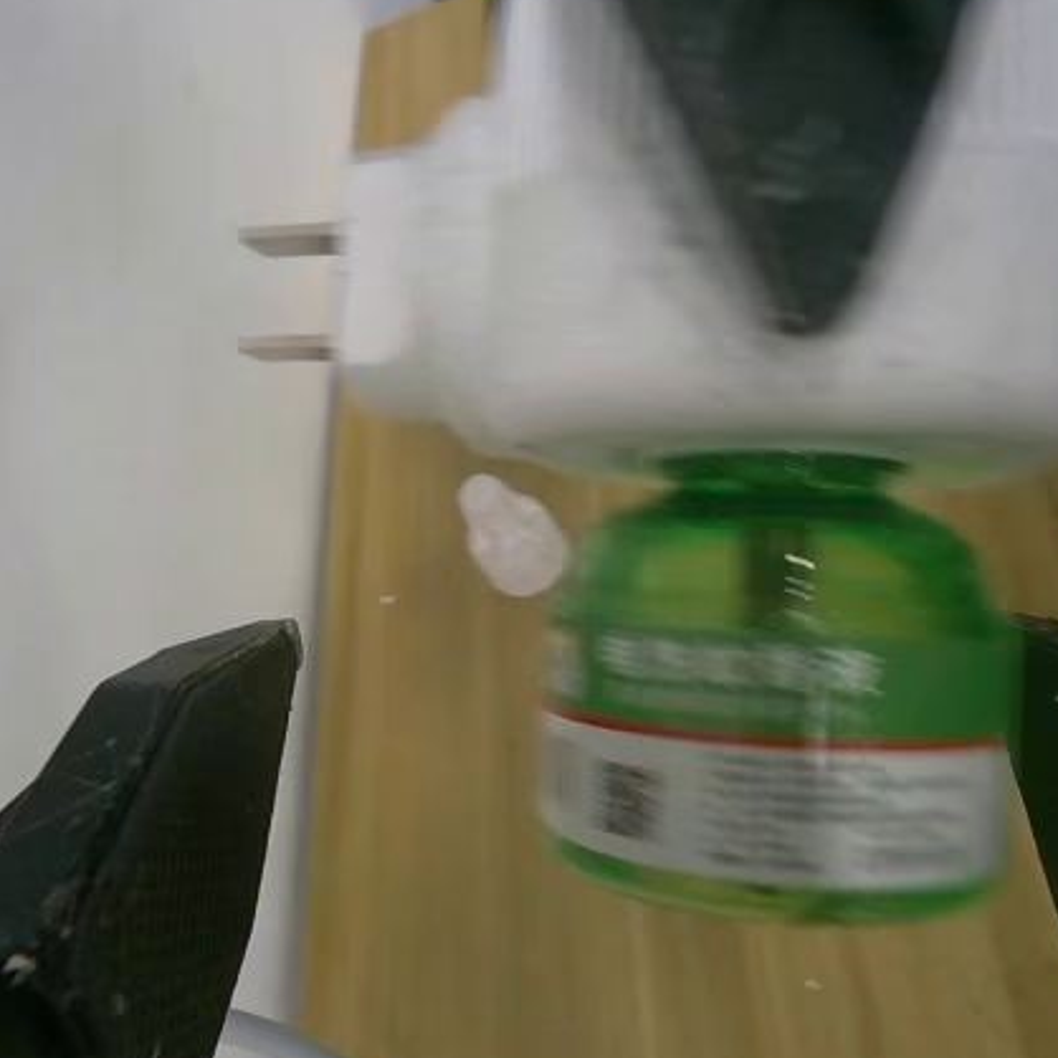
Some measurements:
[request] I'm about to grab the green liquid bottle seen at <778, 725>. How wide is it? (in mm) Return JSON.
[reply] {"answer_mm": 39}
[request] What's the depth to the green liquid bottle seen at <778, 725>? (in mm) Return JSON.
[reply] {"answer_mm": 76}
